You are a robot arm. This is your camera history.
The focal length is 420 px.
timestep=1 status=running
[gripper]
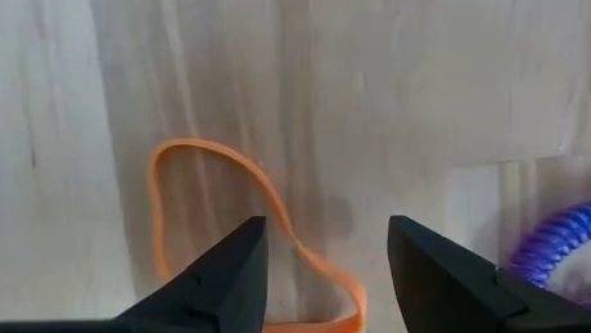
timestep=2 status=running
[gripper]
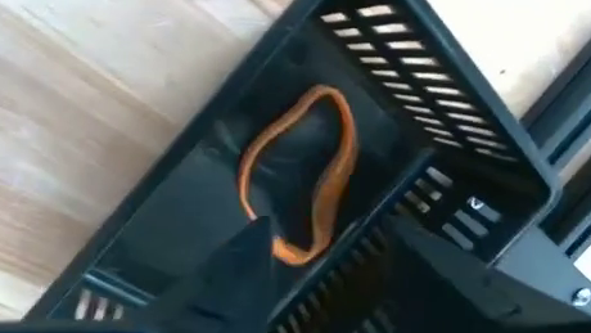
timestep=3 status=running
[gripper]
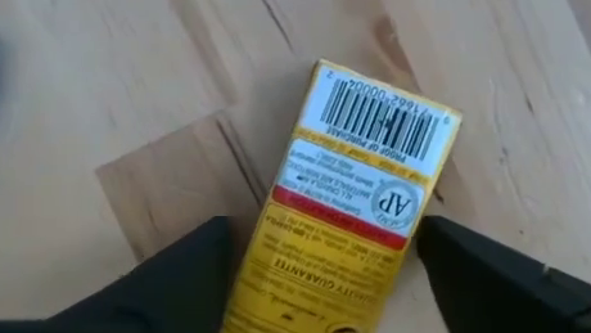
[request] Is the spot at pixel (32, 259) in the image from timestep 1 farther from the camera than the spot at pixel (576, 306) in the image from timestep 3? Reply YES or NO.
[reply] YES.
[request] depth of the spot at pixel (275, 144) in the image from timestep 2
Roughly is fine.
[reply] 0.17 m.
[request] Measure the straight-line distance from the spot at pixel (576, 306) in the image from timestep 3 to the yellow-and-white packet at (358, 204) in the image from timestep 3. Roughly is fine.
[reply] 0.04 m.
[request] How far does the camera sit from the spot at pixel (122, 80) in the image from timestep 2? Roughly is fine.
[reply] 0.14 m.
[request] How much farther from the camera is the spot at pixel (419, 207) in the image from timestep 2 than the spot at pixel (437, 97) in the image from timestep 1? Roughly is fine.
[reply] 0.06 m.
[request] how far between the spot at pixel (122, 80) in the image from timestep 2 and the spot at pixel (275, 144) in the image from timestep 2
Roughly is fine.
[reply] 0.06 m.
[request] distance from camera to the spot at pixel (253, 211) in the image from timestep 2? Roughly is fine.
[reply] 0.18 m.
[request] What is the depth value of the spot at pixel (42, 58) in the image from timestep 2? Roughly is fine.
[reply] 0.13 m.
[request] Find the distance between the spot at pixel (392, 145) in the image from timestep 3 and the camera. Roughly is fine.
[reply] 0.08 m.
